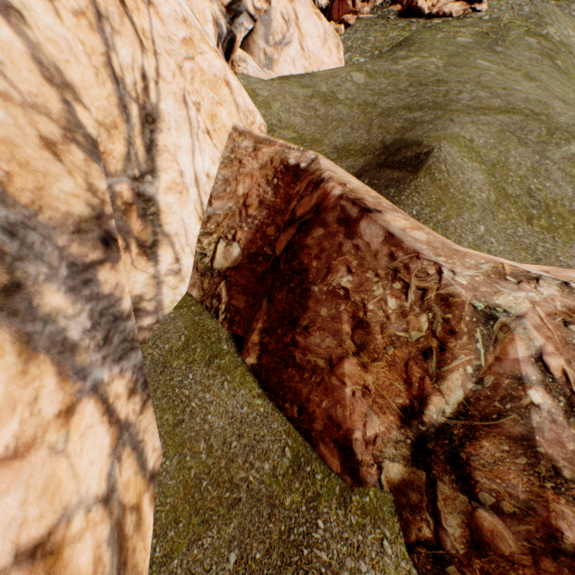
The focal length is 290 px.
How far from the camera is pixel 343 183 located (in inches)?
220

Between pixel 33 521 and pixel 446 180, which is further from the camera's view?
pixel 446 180

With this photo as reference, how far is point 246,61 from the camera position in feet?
45.8

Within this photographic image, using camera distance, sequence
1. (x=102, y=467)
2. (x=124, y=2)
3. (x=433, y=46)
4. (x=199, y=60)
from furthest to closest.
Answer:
(x=433, y=46) > (x=199, y=60) > (x=124, y=2) > (x=102, y=467)

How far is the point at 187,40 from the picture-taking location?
731cm

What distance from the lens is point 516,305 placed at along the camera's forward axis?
12.5 ft

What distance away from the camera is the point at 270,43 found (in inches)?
637

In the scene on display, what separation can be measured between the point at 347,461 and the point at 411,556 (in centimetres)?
104

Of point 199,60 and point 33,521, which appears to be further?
point 199,60

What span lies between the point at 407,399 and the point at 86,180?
4.96 m

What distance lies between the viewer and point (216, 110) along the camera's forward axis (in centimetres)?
830

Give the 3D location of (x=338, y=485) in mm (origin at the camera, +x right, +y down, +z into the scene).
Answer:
(637, 2487, 3609)

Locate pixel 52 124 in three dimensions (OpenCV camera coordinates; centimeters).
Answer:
(-269, -187, 329)

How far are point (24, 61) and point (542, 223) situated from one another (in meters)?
9.17

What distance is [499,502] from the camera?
2.87 meters

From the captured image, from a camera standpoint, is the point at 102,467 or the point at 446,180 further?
the point at 446,180

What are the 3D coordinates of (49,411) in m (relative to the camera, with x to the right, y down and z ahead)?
(-2.26, 1.18, 2.73)

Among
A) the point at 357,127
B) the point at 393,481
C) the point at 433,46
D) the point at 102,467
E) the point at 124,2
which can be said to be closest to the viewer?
the point at 102,467

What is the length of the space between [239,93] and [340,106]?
512cm

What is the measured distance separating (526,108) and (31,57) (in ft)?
40.6

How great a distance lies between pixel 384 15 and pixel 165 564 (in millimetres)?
68476

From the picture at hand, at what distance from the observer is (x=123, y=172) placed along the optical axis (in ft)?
17.2

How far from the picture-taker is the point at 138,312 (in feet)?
18.7
